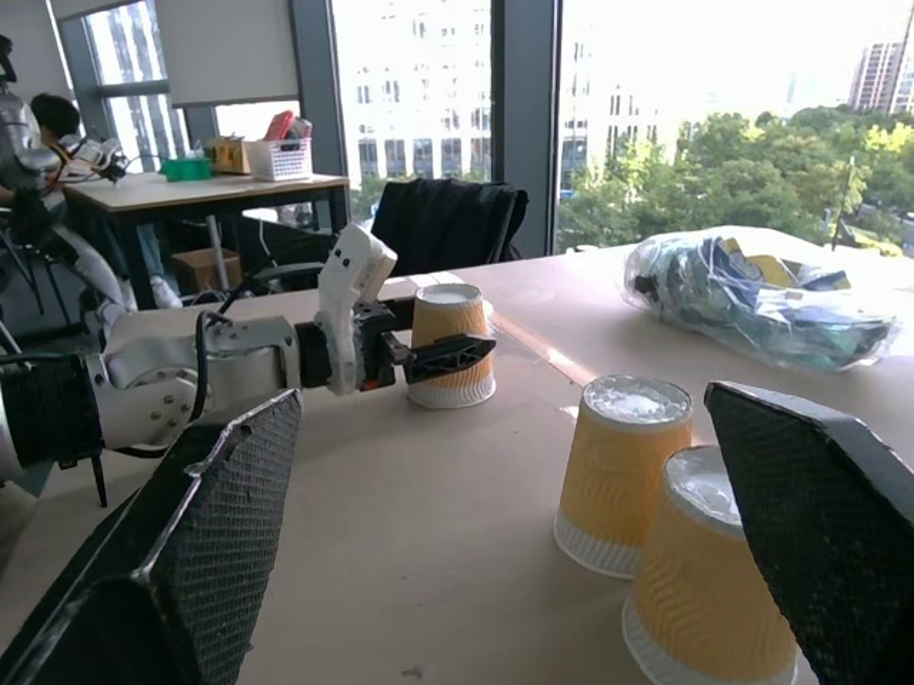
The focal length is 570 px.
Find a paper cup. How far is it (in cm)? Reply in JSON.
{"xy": [633, 420], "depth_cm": 27.0}
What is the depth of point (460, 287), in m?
0.449
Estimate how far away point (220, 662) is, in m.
0.069
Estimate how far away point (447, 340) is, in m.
0.412
